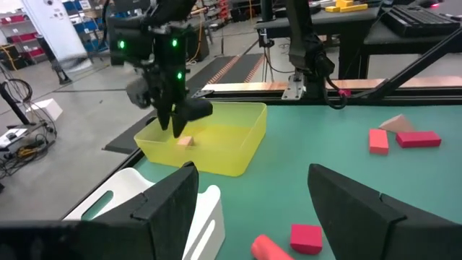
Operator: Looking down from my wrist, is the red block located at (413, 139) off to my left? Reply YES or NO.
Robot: NO.
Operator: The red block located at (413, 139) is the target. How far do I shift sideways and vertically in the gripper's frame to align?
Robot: 318 mm right; 102 mm down.
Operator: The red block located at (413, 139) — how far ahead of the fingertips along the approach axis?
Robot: 297 mm.
